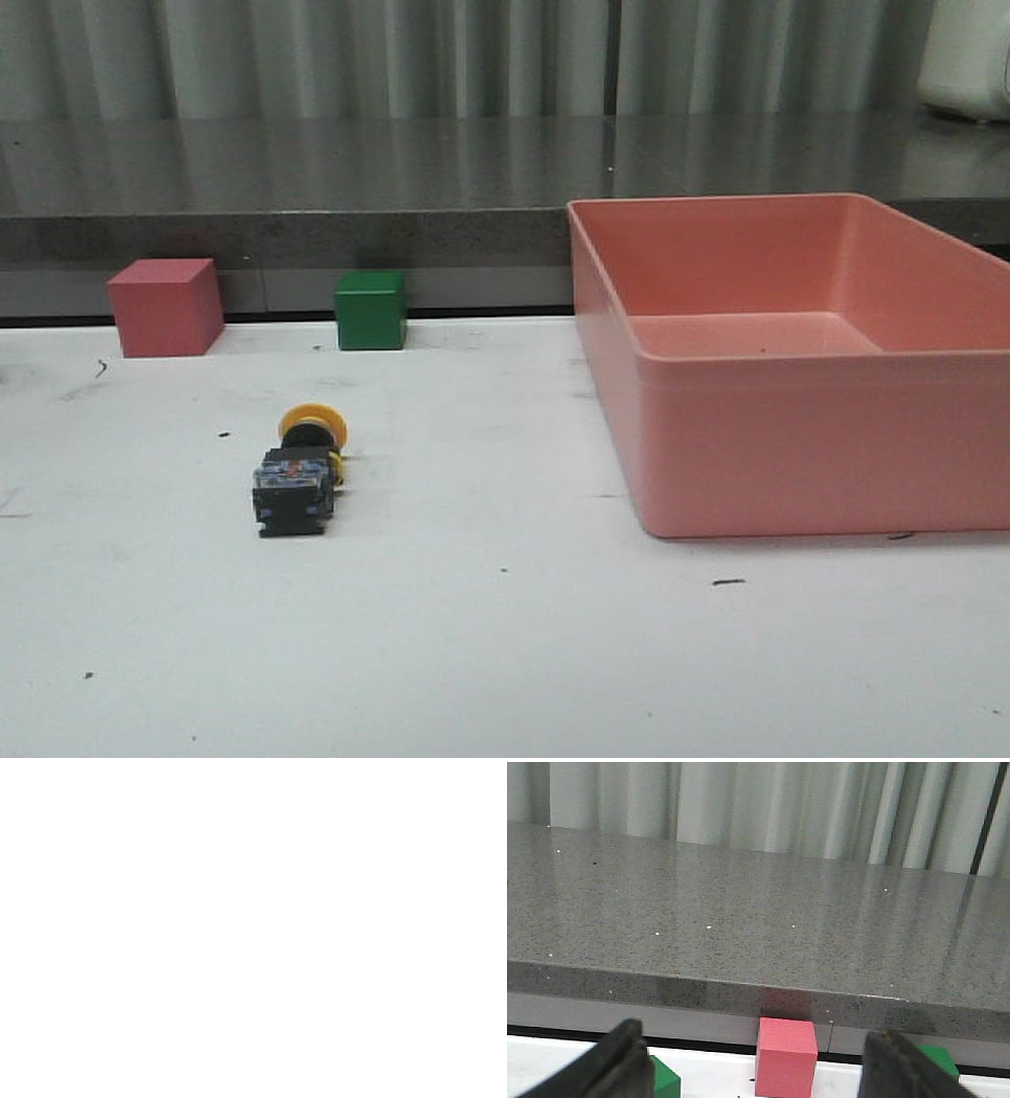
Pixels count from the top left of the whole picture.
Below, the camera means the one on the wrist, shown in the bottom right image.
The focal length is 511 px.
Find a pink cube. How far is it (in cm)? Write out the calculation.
Position in the image: (786, 1058)
Opposite edges: (756, 1056), (816, 1061)
Size in the image = sqrt((816 - 756)^2 + (1061 - 1056)^2) = 60 px
Real size: about 6.2 cm
Distance = focal length * real size / size in the image = 511 * 6.2 / 60 = 52.8 cm
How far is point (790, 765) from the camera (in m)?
1.081
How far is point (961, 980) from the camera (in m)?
0.643
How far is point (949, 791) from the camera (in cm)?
114.3
